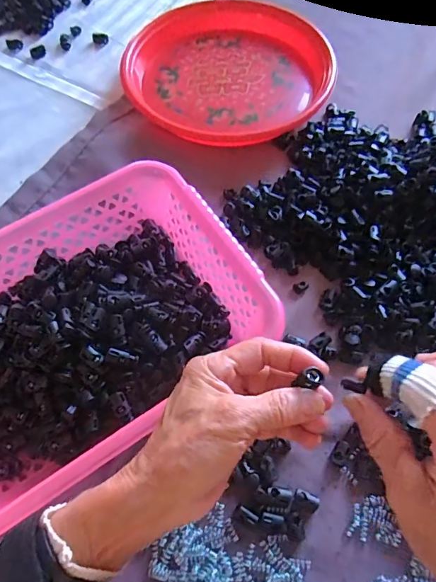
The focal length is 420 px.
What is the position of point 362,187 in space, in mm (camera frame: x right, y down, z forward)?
(146, -104, 423)

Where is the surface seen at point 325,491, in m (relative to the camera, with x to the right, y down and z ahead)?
(0.090, 0.167, 0.343)

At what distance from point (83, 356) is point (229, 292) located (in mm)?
136

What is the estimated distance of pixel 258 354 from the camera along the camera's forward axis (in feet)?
0.82

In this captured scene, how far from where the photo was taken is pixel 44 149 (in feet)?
1.64

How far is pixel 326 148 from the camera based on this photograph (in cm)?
46.5

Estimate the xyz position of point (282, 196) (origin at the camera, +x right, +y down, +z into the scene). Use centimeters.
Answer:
(6.8, -10.1, 44.7)

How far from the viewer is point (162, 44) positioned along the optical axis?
1.837 feet

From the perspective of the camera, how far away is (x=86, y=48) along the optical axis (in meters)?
0.58

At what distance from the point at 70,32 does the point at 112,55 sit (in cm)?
7.8

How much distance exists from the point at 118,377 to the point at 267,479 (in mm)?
150

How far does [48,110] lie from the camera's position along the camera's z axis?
521 millimetres

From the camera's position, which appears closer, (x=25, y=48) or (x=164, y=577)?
(x=164, y=577)

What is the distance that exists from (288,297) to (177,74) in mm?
335

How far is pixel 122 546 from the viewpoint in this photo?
0.22m

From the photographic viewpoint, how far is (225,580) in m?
0.31

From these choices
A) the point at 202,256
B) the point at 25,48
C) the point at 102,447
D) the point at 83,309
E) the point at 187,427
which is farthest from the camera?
the point at 25,48

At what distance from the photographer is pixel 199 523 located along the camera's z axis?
329mm

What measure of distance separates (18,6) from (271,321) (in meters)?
0.60

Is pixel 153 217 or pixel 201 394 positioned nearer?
pixel 201 394

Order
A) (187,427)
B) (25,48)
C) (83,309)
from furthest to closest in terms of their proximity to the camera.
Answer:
(25,48) → (83,309) → (187,427)

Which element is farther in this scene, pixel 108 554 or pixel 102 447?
pixel 102 447

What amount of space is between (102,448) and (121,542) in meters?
0.08
